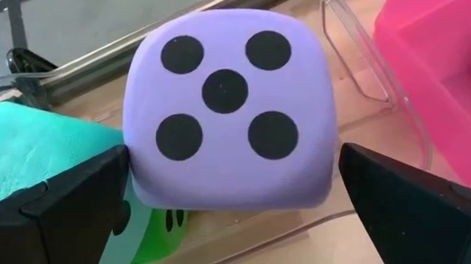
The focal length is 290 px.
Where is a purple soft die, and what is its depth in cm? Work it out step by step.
Pixel: (229, 128)
Edges: (124, 109), (334, 109)
Size in pixels = 334 − 124 = 210 px
Real size ≈ 7.4 cm
Depth = focal length × real size / size in pixels = 290 × 7.4 / 210 = 10.2 cm
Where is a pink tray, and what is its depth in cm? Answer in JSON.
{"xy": [436, 19], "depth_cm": 25.9}
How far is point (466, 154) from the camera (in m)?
0.229
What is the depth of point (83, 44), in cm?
138.3
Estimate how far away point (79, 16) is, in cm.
143.2
